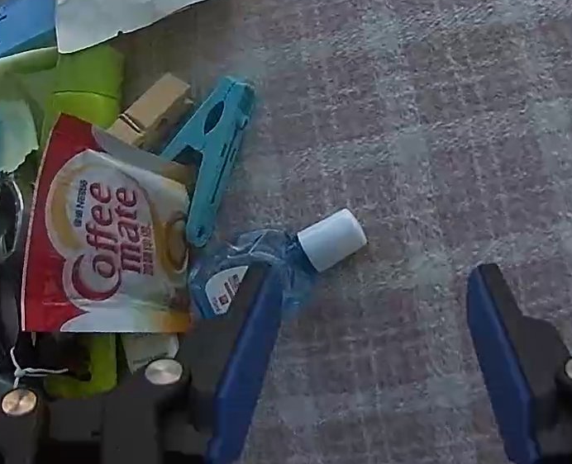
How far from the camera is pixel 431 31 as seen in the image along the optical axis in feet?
0.509

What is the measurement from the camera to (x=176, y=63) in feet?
0.592

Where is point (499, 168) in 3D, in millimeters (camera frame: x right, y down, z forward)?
(66, -19, 147)

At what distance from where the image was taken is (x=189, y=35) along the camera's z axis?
0.591 ft

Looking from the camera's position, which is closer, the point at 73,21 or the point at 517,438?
the point at 517,438

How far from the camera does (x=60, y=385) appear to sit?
17.4 cm

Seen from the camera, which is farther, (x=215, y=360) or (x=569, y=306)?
(x=569, y=306)

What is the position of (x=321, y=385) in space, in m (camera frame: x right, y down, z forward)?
(0.010, 0.049, 0.157)

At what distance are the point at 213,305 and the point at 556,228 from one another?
10.6 centimetres

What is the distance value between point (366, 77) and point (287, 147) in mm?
35

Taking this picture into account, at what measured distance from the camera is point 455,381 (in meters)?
0.146

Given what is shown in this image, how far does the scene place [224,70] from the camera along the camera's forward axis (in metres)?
0.175

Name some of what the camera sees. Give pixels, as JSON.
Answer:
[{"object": "small blue bottle", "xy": [288, 262]}]

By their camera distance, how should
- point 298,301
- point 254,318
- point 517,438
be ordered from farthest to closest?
1. point 298,301
2. point 254,318
3. point 517,438

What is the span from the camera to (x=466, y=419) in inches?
5.67

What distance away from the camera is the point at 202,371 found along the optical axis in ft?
0.277

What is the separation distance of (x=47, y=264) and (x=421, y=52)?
13.5cm

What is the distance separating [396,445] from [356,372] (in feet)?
0.090
